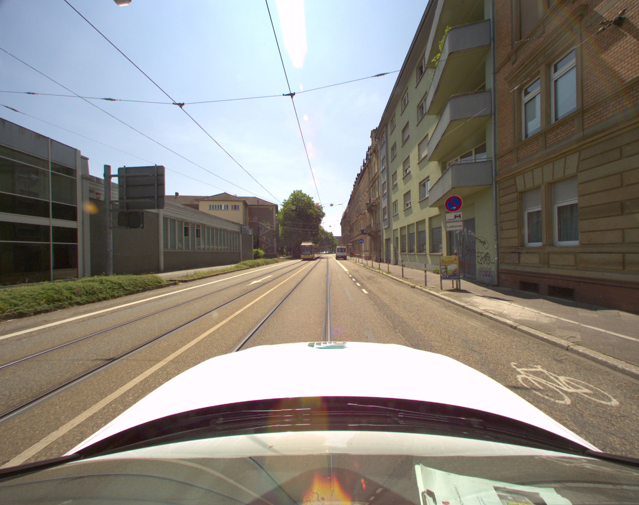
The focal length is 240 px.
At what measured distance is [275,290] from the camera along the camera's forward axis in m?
9.78

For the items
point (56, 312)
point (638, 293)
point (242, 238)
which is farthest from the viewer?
point (242, 238)

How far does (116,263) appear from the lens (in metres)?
15.1

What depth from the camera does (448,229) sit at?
8970mm

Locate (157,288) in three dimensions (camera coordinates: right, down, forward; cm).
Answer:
(-788, 176, 1131)

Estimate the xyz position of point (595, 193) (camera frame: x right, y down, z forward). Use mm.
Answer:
(6725, -1400, 5925)

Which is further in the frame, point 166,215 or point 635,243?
point 166,215

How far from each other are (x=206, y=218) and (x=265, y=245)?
121ft

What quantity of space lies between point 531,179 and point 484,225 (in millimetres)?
2675

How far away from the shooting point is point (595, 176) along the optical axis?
19.4ft

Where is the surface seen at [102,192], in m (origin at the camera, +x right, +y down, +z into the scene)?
(-13.25, -3.47, 14.28)

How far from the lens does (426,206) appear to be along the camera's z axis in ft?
52.8

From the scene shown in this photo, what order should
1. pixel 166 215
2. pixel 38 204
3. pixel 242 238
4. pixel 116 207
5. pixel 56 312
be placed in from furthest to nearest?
pixel 242 238 > pixel 166 215 > pixel 116 207 > pixel 38 204 > pixel 56 312

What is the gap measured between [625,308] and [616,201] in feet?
7.85

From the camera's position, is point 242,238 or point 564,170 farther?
point 242,238

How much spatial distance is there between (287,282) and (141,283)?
638 cm

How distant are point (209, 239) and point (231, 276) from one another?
518 inches

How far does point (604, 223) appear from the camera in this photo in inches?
226

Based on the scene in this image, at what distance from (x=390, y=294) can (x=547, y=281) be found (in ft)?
15.2

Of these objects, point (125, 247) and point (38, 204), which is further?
point (125, 247)

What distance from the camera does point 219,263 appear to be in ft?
96.3

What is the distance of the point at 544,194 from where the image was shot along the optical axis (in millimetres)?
7311

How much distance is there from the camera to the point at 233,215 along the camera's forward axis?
56.8 metres
